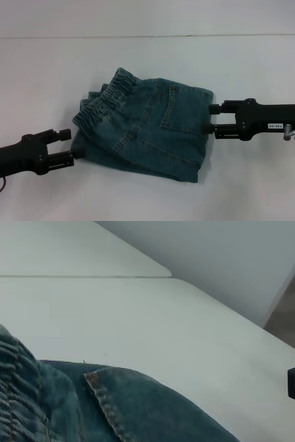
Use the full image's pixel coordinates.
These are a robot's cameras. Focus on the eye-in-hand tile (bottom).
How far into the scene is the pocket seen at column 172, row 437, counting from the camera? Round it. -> About 43 cm.
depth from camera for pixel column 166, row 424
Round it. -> About 44 cm.
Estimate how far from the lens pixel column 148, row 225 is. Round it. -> About 104 cm.
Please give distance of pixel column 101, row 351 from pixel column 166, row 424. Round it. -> About 16 cm.
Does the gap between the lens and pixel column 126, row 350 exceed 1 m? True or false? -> False.
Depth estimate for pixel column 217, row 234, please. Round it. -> About 99 cm.
